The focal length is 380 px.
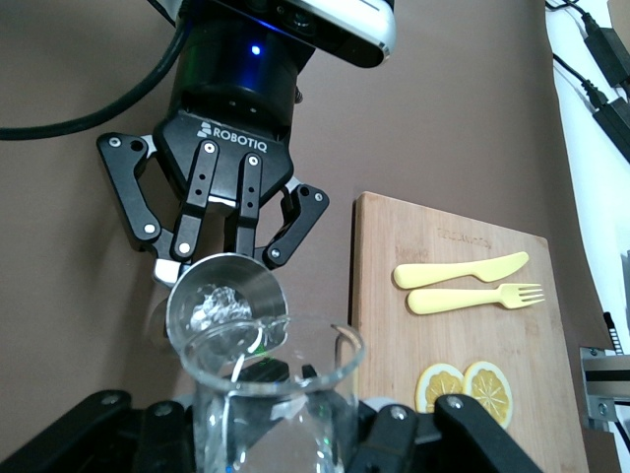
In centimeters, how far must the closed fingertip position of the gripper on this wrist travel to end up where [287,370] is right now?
0.8

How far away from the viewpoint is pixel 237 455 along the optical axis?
0.090 meters

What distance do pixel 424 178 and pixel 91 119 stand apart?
0.332 meters

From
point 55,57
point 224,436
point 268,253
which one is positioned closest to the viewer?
point 224,436

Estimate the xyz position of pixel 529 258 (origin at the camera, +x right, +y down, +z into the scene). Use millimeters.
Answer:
(230, 23, 413)

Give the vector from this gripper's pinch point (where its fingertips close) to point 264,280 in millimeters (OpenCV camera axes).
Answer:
(-14, -40, 10)

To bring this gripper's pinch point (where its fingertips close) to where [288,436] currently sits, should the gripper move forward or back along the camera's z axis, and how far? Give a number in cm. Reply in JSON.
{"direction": "back", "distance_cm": 5.5}

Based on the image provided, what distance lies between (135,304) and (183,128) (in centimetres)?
16.1

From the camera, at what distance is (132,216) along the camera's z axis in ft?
0.511

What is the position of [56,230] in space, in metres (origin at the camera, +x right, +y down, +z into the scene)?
(-0.192, -0.006, 0.277)

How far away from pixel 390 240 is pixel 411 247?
2.4cm

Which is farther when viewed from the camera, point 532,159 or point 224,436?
point 532,159

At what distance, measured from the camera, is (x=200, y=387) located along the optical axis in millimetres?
111

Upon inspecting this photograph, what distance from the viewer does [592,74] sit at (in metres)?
0.653

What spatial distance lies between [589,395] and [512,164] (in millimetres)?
276

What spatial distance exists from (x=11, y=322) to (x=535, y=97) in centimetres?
66.4

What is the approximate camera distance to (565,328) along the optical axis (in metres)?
0.414

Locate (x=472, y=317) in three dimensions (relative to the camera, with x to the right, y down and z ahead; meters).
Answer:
(0.146, 0.075, 0.358)

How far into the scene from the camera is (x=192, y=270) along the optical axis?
153 mm

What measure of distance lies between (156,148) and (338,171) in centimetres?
23.1

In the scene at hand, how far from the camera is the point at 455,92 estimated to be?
0.495 metres

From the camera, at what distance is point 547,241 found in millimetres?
458

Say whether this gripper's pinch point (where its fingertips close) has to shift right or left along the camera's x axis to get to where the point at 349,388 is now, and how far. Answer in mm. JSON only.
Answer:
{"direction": "right", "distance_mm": 22}

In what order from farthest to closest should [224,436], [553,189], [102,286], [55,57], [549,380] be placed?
[553,189]
[549,380]
[55,57]
[102,286]
[224,436]

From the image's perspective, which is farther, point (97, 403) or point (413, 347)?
point (413, 347)

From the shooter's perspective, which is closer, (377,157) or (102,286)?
(102,286)

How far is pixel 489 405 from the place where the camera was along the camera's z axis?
32.8 centimetres
